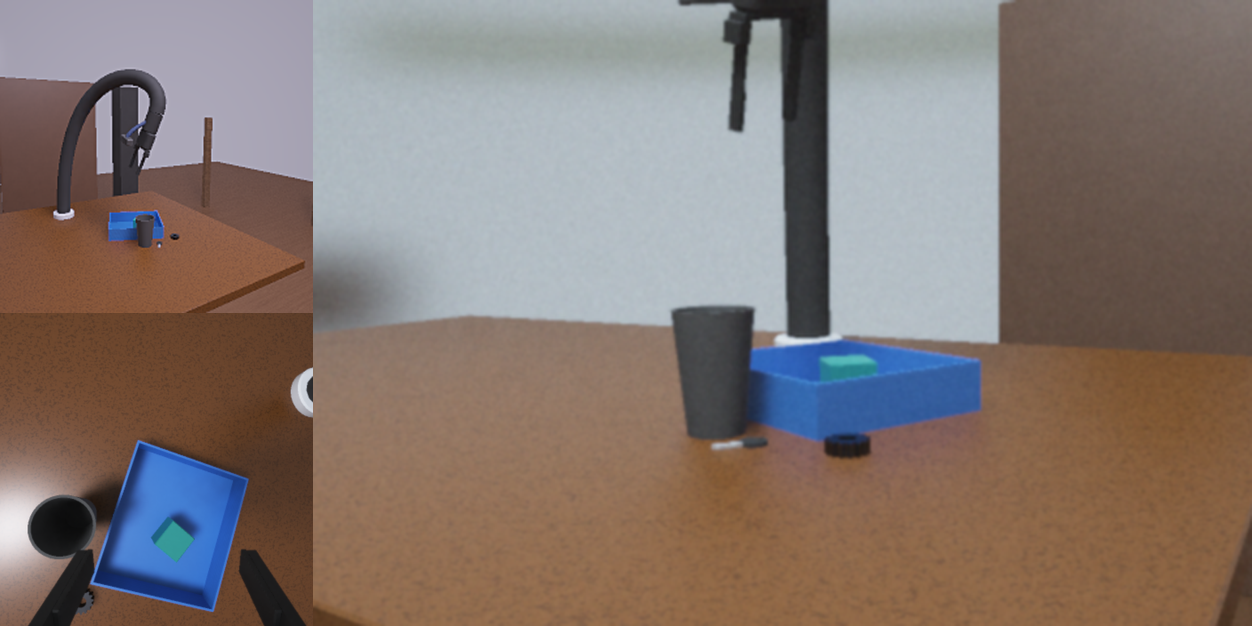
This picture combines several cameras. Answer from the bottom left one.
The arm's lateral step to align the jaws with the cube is 0.8cm right.
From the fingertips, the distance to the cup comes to 25.3cm.
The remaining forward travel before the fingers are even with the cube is 19.2cm.
